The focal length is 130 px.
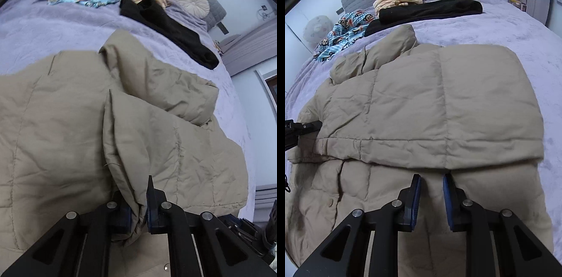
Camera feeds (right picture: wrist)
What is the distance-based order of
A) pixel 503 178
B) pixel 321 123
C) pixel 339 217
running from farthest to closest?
1. pixel 321 123
2. pixel 339 217
3. pixel 503 178

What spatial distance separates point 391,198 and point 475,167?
85 millimetres

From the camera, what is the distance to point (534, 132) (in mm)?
87

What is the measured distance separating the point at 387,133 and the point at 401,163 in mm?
34

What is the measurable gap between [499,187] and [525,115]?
0.07 m

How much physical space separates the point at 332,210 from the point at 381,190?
93 millimetres

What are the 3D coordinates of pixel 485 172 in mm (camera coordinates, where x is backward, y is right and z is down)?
(-97, 51, 27)

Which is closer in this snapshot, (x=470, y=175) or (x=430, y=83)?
(x=470, y=175)

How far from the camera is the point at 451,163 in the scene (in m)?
0.10

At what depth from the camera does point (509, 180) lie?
8.9 centimetres

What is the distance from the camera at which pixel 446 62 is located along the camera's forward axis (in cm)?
14.4

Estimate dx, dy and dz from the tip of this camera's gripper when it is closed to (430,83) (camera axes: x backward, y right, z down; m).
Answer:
(-0.009, -0.001, -0.104)

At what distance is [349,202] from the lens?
13.3 cm

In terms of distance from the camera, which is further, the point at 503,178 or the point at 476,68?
the point at 476,68

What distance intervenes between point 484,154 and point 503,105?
0.164 ft

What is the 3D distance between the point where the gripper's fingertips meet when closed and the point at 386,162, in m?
0.05

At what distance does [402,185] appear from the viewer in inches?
4.77

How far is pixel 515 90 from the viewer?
10.1 cm

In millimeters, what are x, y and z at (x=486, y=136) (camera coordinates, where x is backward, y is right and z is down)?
(-98, 51, -2)

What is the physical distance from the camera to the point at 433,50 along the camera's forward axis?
16.6 centimetres

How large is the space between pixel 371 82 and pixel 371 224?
18.9cm

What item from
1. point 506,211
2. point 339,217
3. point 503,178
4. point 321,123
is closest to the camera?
point 506,211

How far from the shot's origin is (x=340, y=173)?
156 mm

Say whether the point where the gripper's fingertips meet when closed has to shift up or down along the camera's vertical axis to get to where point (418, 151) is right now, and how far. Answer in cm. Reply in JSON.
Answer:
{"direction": "up", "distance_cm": 3.2}

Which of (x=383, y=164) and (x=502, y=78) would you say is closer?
(x=502, y=78)

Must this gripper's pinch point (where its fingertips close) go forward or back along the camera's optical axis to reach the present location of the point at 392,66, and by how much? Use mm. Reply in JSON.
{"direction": "forward", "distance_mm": 50}

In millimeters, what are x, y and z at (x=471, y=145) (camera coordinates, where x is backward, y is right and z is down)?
(-100, 38, 6)
